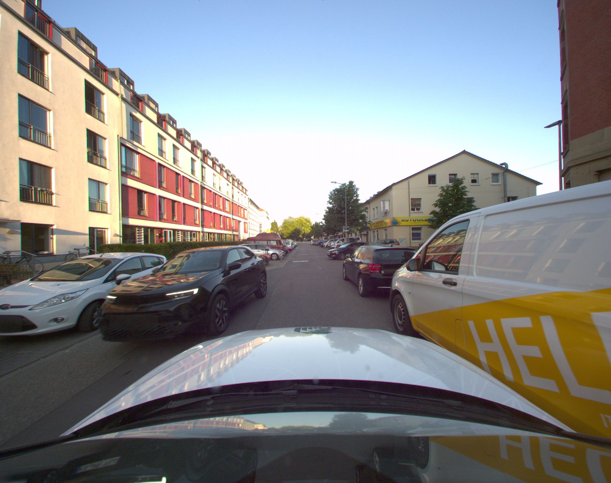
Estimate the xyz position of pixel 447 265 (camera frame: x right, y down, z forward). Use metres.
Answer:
(1.58, 0.28, 2.61)

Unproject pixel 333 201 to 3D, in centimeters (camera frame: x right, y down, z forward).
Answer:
(319, -513, 3048)

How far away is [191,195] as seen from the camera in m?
32.0

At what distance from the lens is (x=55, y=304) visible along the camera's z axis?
4073 millimetres

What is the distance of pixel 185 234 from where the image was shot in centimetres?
3015

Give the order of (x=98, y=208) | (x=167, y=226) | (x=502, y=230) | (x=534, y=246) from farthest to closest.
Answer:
(x=167, y=226)
(x=98, y=208)
(x=502, y=230)
(x=534, y=246)

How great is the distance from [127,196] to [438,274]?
83.0 feet

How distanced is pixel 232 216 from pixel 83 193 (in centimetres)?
3304

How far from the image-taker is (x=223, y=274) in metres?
4.38

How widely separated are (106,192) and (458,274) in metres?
24.1

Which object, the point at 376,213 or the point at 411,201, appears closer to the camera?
the point at 411,201

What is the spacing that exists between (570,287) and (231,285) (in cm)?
437

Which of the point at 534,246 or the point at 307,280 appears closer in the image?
the point at 534,246

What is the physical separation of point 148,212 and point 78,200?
7.23 m

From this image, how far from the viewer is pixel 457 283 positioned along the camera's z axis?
228 centimetres

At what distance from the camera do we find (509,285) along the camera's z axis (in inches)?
67.1

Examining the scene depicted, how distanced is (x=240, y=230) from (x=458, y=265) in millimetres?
57929

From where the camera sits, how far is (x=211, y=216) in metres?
38.6

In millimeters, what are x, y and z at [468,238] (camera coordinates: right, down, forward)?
(1565, -18, 2257)

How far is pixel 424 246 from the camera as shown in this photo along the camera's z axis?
313 cm

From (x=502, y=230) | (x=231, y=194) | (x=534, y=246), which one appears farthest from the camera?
(x=231, y=194)

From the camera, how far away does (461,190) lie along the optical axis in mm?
27836

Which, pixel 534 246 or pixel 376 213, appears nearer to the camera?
pixel 534 246
